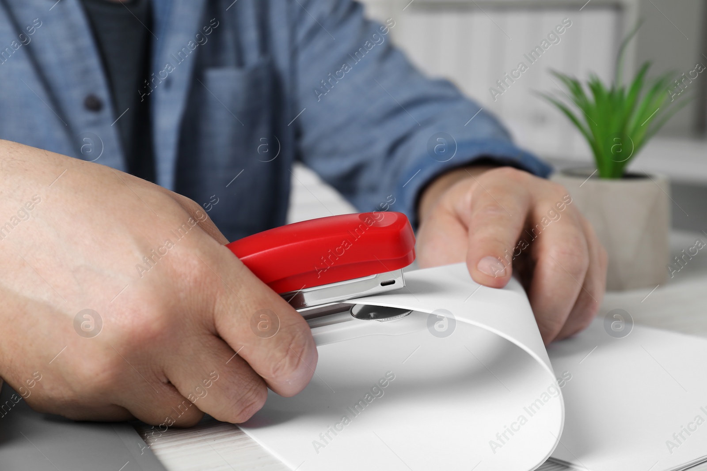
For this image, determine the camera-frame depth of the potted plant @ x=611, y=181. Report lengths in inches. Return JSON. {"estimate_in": 22.5}
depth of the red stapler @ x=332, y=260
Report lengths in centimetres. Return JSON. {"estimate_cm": 38.0}
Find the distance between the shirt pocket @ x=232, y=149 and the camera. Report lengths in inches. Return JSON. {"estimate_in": 28.7}
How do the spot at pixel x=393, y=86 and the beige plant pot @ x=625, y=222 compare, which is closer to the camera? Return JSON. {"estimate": "beige plant pot @ x=625, y=222"}
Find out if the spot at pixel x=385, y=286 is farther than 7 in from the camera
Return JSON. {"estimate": true}
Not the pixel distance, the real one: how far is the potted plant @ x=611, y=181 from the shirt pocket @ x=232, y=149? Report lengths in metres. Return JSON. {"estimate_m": 0.304}
